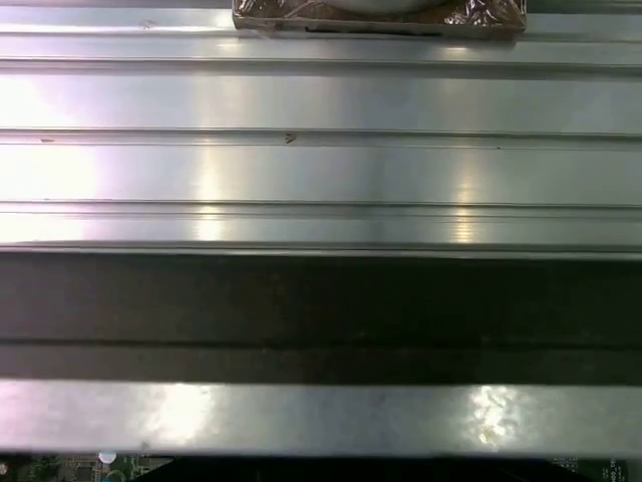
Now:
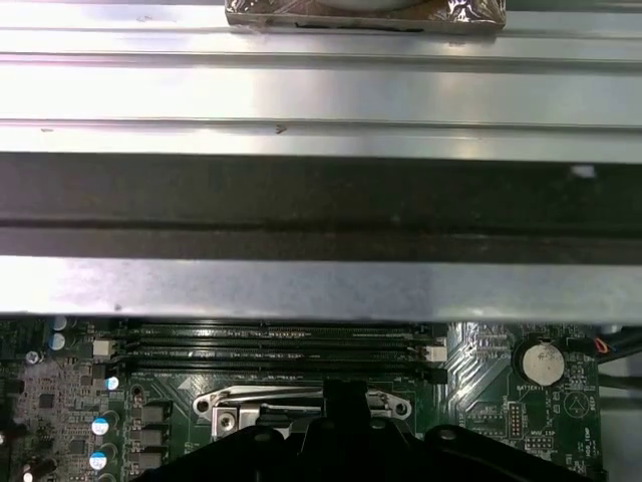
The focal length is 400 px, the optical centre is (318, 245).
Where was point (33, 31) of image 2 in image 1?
[31, 36]
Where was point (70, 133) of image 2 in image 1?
[71, 143]
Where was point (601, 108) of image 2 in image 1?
[623, 117]
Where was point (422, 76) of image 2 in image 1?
[437, 83]
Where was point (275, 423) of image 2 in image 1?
hidden
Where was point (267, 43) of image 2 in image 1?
[275, 48]
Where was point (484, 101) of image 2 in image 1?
[501, 109]
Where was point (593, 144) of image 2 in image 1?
[614, 153]
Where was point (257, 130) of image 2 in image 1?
[265, 139]
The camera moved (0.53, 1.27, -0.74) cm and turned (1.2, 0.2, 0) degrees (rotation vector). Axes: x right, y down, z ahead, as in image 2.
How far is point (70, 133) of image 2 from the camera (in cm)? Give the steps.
Match in image 1: (71, 143)
Lens distortion: small
Without the rotation = (71, 143) rotated by (-1.2, -0.2, 0) degrees = (70, 152)
Disparity in y = 152 - 133 = 19 px
Pixels from centre = 152 - 245 = -93 px
Depth = (focal length * move down - pixels from centre * move ahead) / disparity = (400 * 1.27 - (-93) * (-0.74)) / 19 = (508 - 68.82) / 19 = 439.18 / 19 = 23.1 cm
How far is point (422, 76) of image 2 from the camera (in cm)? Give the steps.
Match in image 1: (437, 83)
Lens distortion: small
Without the rotation = (437, 83) rotated by (-1.2, -0.2, 0) degrees = (435, 93)
Disparity in y = 93 - 76 = 17 px
Pixels from centre = 93 - 245 = -152 px
Depth = (focal length * move down - pixels from centre * move ahead) / disparity = (400 * 1.27 - (-152) * (-0.74)) / 17 = (508 - 112.48) / 17 = 395.52 / 17 = 23.3 cm
